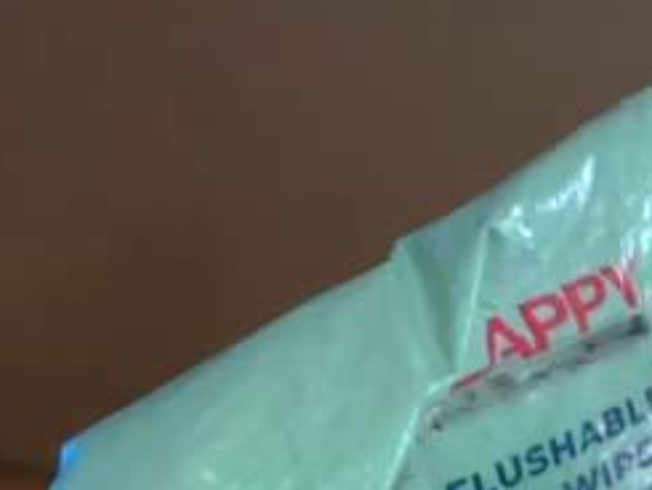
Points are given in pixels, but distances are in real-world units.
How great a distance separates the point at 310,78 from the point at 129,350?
10.9cm

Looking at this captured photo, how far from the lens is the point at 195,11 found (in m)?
0.191

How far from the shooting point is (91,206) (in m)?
0.219

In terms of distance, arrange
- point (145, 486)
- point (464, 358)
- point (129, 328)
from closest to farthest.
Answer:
point (145, 486) < point (464, 358) < point (129, 328)

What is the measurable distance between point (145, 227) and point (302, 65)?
0.061 metres

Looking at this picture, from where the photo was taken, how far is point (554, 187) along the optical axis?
10.7cm

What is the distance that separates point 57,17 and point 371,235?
124 mm

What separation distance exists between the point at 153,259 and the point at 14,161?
5.5 cm

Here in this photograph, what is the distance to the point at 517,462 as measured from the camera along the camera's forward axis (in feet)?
0.336

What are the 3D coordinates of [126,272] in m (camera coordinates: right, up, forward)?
(-0.057, -0.008, 0.244)

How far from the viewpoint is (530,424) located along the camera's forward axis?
103mm

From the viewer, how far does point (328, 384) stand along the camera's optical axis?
8.8cm

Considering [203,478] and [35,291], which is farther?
[35,291]

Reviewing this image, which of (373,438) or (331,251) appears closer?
(373,438)

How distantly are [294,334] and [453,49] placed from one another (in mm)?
154

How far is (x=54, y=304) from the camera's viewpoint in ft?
0.793

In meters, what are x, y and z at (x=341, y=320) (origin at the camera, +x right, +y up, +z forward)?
(0.002, -0.008, 0.091)

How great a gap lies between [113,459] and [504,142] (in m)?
0.203

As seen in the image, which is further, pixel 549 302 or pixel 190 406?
pixel 549 302

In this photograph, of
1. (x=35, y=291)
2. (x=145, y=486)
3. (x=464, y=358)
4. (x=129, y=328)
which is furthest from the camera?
(x=129, y=328)

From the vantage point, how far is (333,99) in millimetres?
225

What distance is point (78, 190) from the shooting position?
21.4 centimetres

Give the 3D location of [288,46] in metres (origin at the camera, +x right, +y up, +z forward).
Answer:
(-0.009, 0.046, 0.207)
